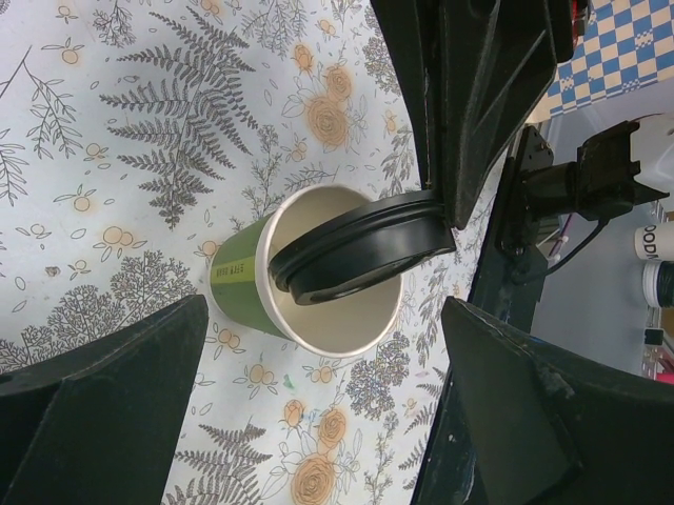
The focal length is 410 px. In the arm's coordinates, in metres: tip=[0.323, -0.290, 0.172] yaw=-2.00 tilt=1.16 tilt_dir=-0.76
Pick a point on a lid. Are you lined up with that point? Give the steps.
Lid: at (373, 242)
Where the gripper would land, going straight down: (271, 309)
Offset right in the picture: about 0.012 m
Offset up in the picture: about 0.023 m
Picture right, in the arm's axes = (cos(yaw), sin(yaw)) = (cos(-2.00), sin(-2.00)) = (-0.416, -0.909)
Picture up, in the arm's axes = (-sin(yaw), cos(yaw)) = (0.909, -0.416)
Move = offset right * picture right + offset up * picture up = 0.012 * (-0.416, -0.909) + 0.023 * (0.909, -0.416) = (0.016, -0.020) m
Goal = tip + move = (0.323, -0.290) + (0.016, -0.020) = (0.339, -0.310) m
Length of the move = sqrt(0.016^2 + (-0.020)^2) = 0.026 m
Lined up (within 0.02 m)? 0.026 >= 0.02, so no
